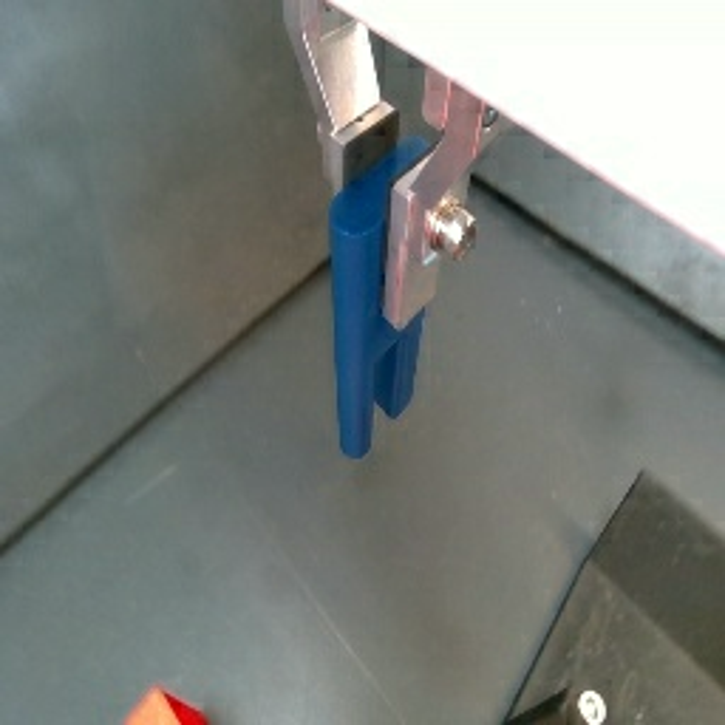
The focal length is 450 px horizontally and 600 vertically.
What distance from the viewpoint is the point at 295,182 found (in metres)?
0.293

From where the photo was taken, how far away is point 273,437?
0.829 ft

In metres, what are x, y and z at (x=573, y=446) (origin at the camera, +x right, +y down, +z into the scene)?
(0.123, 0.034, 0.247)

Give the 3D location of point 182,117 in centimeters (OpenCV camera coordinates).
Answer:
(-9.9, -10.8, 25.5)

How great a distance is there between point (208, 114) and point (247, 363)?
11.4cm

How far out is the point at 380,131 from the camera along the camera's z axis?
5.39 inches

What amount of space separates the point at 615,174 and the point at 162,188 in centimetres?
24.2

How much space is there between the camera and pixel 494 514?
230 mm

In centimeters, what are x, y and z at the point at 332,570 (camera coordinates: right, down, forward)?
(-1.0, 7.6, 21.8)

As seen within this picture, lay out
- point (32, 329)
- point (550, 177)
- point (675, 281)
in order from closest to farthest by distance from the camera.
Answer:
point (32, 329) → point (675, 281) → point (550, 177)

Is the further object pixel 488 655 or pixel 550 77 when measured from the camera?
pixel 488 655

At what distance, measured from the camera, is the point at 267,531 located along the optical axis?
228 mm

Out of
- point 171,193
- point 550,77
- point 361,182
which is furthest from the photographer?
point 171,193

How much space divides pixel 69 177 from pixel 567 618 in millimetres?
294

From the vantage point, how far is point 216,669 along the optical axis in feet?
0.651

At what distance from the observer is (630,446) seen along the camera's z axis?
0.247 meters

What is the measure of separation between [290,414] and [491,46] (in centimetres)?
20.6

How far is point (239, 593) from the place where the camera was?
0.214 meters

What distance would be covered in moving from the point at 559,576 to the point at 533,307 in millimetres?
134

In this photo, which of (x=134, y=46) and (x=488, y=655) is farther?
(x=134, y=46)

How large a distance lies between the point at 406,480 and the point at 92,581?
0.534 feet

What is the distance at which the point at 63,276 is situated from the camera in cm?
22.8

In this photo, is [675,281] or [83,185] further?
[675,281]
